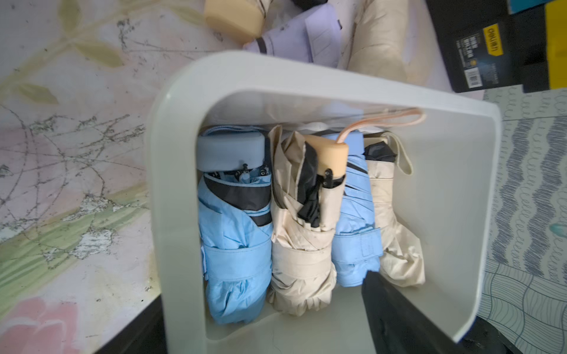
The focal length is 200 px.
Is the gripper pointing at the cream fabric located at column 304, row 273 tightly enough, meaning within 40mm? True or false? False.
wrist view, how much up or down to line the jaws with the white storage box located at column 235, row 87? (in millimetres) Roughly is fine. Looking through the wrist camera, the vertical separation between the gripper's forward line and the white storage box is 82mm up.
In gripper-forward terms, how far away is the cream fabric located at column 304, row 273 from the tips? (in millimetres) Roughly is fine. To be level with the cream fabric located at column 304, row 273, the gripper must still advance 55mm.
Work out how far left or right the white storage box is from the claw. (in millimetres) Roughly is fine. Laterally, the white storage box lies away from the gripper tips by 15mm left.
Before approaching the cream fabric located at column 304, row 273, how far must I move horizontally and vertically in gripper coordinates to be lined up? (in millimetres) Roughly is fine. To center the cream fabric located at column 304, row 273 on the tool axis, the gripper moves 21mm right and 64mm down.
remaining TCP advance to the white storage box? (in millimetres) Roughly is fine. The along-axis distance from the fingertips to the white storage box works out to 8mm.
